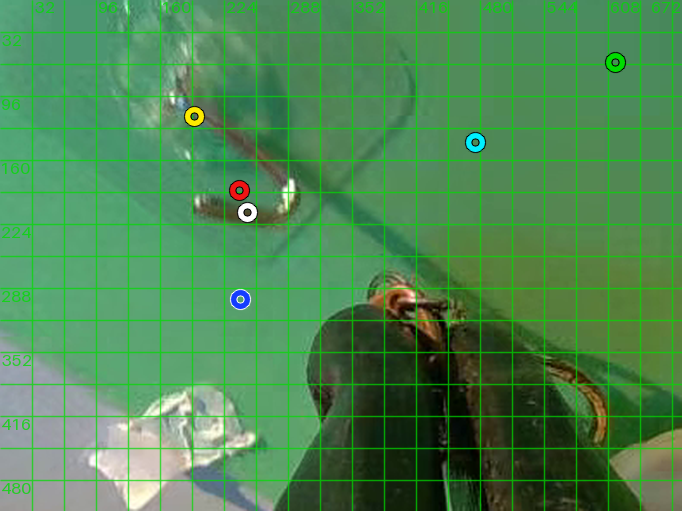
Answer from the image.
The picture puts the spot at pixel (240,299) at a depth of 14.2 cm.
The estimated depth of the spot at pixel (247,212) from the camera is 12.7 cm.
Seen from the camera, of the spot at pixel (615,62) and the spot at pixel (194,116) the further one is the spot at pixel (194,116).
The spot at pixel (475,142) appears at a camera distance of 10.7 cm.
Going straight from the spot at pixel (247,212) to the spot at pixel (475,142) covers 4.3 cm.
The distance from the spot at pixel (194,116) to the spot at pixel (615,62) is 6.5 cm.
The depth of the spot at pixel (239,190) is 12.4 cm.
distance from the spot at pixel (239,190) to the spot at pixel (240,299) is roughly 2.7 cm
